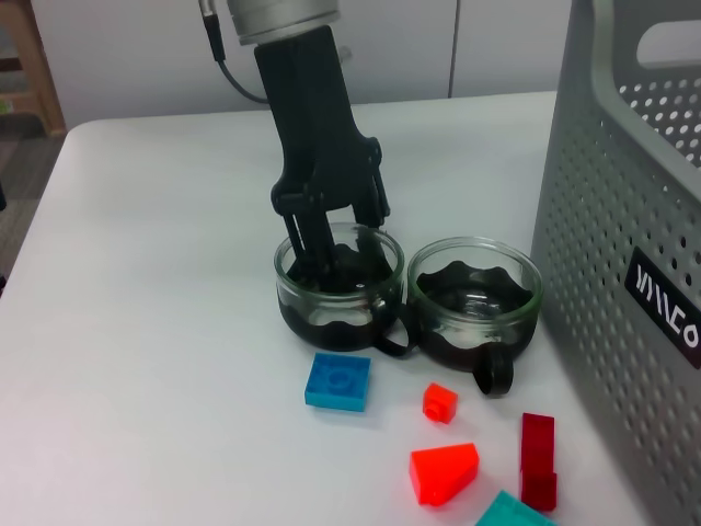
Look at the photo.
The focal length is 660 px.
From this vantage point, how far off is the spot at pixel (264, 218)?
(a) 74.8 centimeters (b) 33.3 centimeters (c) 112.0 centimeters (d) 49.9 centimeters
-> d
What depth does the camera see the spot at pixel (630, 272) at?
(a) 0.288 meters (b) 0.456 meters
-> a
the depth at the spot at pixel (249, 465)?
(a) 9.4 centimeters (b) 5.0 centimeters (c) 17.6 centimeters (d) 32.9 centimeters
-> d
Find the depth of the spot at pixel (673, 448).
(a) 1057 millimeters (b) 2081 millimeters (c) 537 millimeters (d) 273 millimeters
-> d
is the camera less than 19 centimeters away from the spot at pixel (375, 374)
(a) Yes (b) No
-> b
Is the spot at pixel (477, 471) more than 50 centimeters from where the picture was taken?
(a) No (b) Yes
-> a
